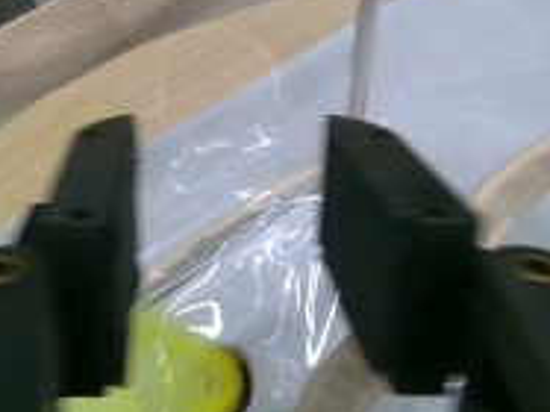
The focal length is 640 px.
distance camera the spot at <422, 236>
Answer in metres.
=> Approx. 0.081 m
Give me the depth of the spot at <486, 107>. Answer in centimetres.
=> Approx. 34.5 cm
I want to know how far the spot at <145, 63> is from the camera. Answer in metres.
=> Approx. 0.397 m
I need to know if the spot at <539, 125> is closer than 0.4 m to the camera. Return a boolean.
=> True
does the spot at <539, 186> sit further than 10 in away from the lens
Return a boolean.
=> False
